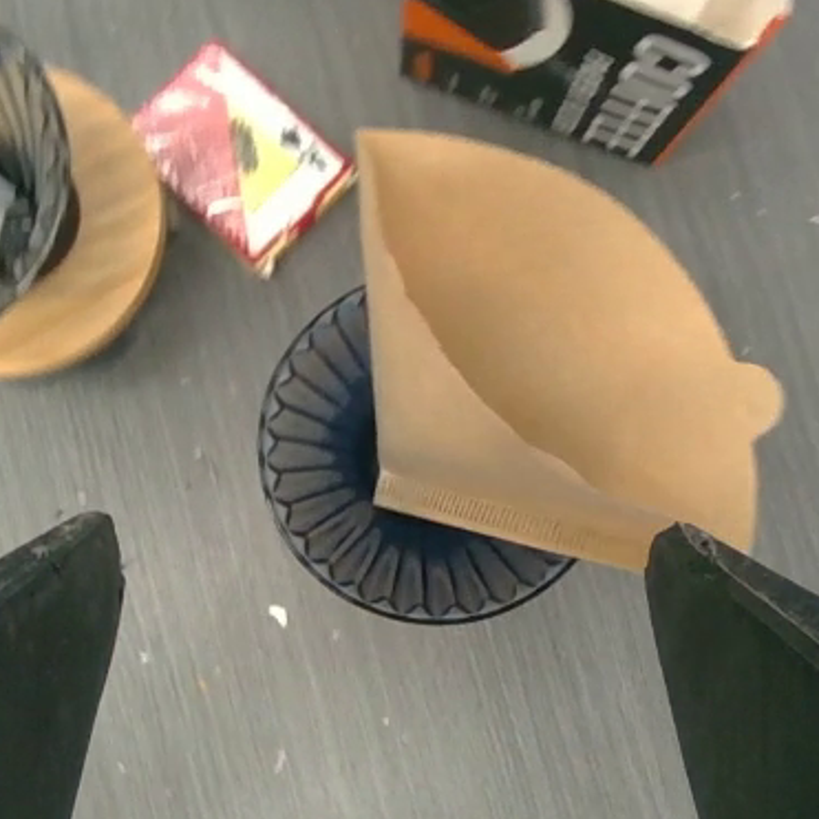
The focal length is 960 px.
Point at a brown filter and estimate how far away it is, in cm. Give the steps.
Location: (572, 405)
Endpoints: (510, 540), (589, 184)
Apparent size = √((589 − 510)² + (540 − 184)²) = 365 px
Actual size ≈ 9.1 cm
Distance from the camera = focal length × actual size ÷ apparent size = 960 × 9.1 ÷ 365 = 23.9 cm
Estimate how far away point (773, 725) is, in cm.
10.1
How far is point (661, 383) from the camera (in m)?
0.235
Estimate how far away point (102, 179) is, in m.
0.358
